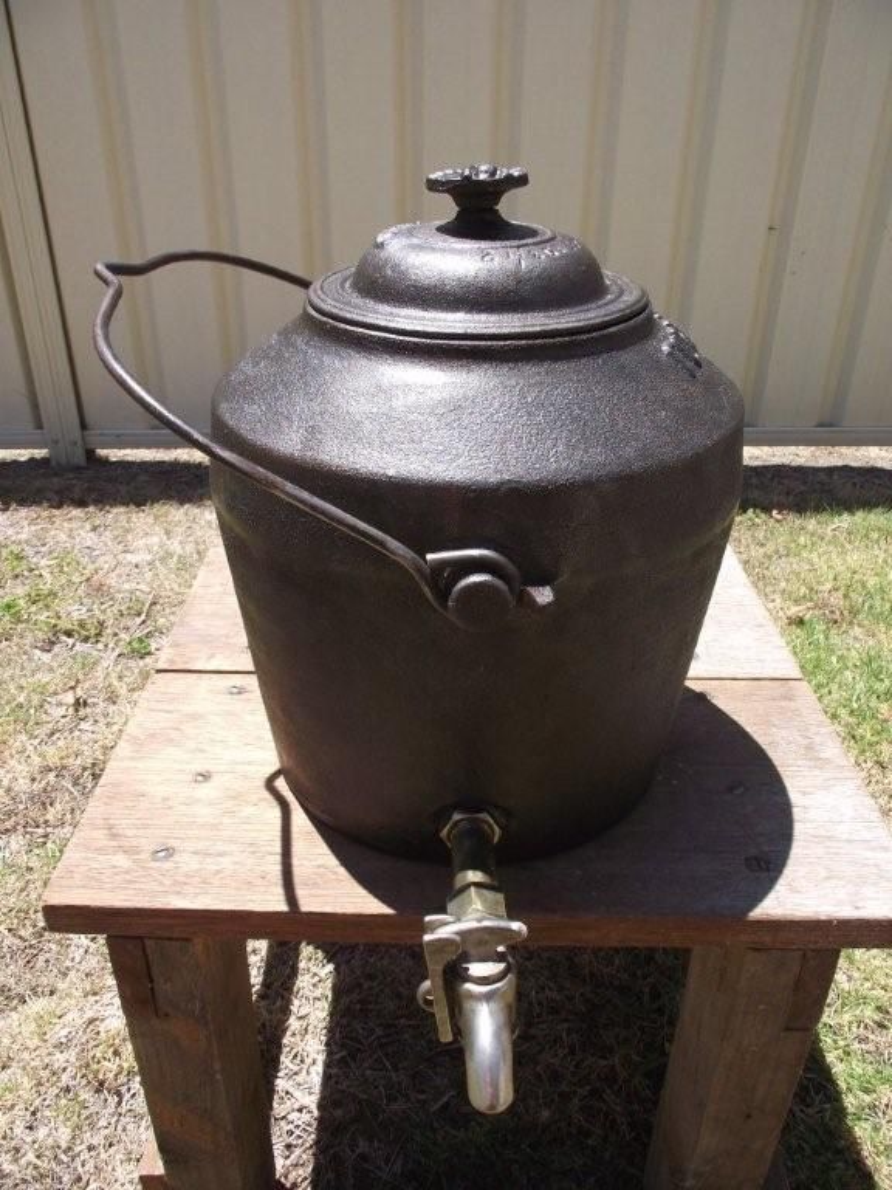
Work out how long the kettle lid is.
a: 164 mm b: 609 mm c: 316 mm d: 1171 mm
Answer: a
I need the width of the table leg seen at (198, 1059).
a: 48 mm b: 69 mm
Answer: b
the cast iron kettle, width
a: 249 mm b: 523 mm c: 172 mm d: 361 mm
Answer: a
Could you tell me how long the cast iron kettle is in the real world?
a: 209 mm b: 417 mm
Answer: b
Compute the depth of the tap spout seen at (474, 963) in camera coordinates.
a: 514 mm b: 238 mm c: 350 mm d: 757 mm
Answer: d
